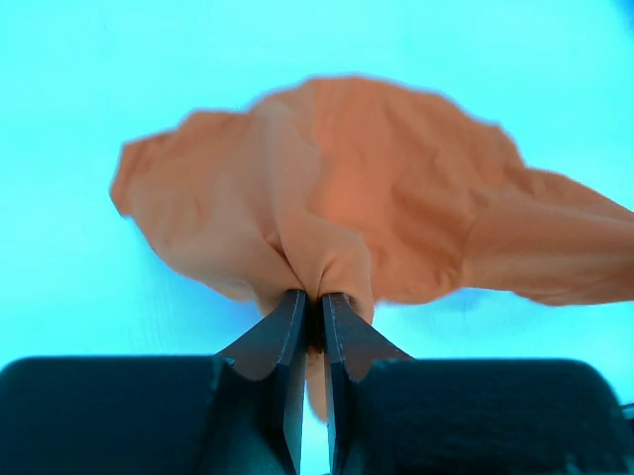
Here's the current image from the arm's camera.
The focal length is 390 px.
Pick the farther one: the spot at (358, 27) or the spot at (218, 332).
The spot at (358, 27)
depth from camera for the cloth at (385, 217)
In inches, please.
14.6 inches
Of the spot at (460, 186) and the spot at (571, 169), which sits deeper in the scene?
The spot at (571, 169)
